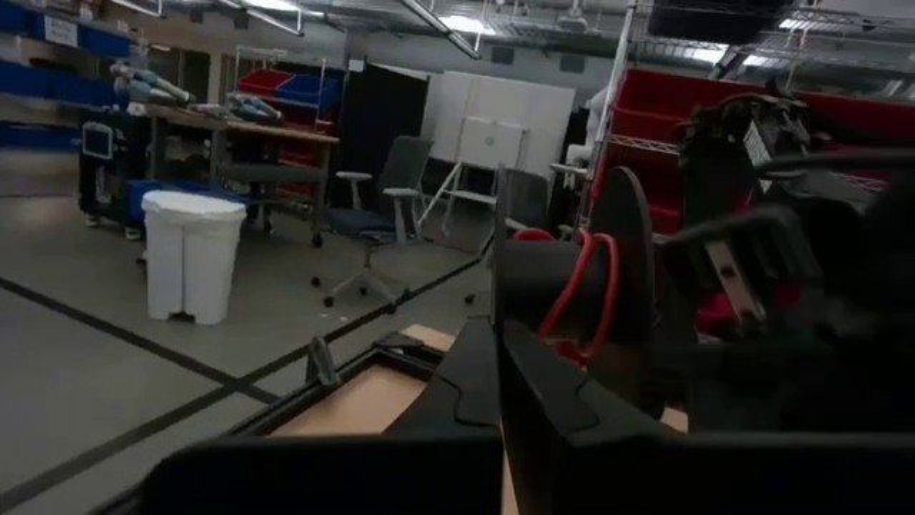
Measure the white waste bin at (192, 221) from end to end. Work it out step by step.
Real size ~ 57.9 cm
Endpoints: (182, 310), (195, 195)
Apparent size = sqrt((195 - 182)**2 + (310 - 195)**2) = 116 px
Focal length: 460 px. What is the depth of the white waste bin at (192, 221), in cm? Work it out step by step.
Distance = focal length * real size / apparent size = 460 * 57.9 / 116 = 229.6 cm
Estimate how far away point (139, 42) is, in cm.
482.0
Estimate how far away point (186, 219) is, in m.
2.15
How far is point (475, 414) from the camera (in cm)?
6.3
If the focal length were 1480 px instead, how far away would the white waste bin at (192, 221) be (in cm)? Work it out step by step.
Distance = focal length * real size / apparent size = 1480 * 57.9 / 116 = 738.7 cm
